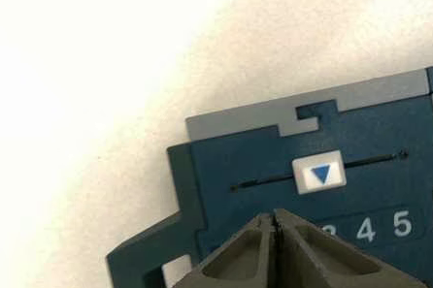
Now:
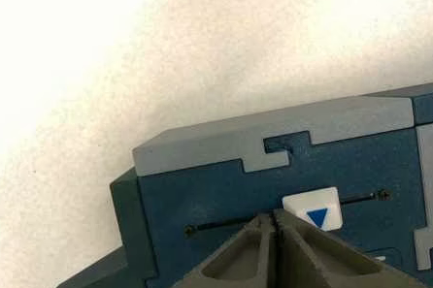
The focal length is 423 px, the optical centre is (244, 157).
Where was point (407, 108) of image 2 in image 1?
[422, 77]
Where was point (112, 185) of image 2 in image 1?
[168, 150]
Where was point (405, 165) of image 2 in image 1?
[423, 128]
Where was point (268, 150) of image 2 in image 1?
[300, 117]
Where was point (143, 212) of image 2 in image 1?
[194, 172]
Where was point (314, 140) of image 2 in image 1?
[339, 107]
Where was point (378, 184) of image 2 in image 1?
[398, 146]
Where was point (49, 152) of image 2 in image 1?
[115, 131]
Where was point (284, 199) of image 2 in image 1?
[315, 159]
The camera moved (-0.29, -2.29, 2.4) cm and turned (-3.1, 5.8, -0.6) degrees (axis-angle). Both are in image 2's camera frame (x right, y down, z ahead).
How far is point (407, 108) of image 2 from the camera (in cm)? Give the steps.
Match in image 1: (422, 77)
Lens distortion: small
Without the rotation = (422, 77) rotated by (3.1, -5.8, 0.6) degrees = (376, 58)
Parallax in y = 58 - 108 = -50 px
Pixels from centre = 58 - 157 = -99 px
Depth = (focal length × move down - pixels from centre × move ahead) / parallax = (423 × (-2.29) - (-99) × 2.4) / (-50) = (-968.67 - (-237.6)) / (-50) = -731.07 / (-50) = 14.6 cm
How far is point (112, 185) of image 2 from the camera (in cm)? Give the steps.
Match in image 1: (168, 150)
Lens distortion: small
Without the rotation = (168, 150) rotated by (3.1, -5.8, 0.6) degrees = (123, 126)
Parallax in y = 126 - 185 = -59 px
Pixels from centre = 126 - 157 = -31 px
Depth = (focal length × move down - pixels from centre × move ahead) / parallax = (423 × (-2.29) - (-31) × 2.4) / (-59) = (-968.67 - (-74.4)) / (-59) = -894.27 / (-59) = 15.2 cm
